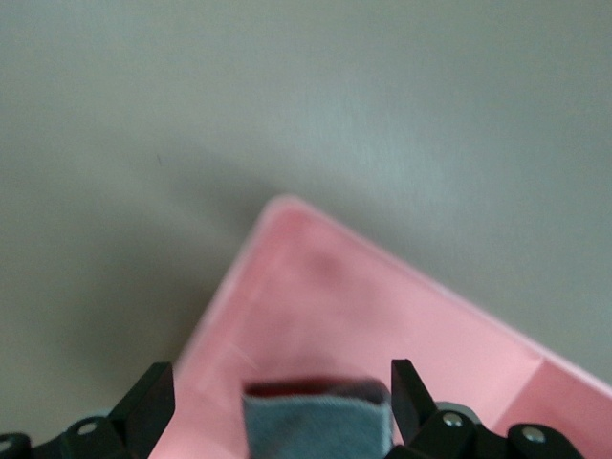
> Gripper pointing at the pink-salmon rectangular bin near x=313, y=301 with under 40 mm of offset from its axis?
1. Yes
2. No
1. Yes
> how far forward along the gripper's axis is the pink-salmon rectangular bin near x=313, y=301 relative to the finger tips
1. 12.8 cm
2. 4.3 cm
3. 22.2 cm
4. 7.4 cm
1. 12.8 cm
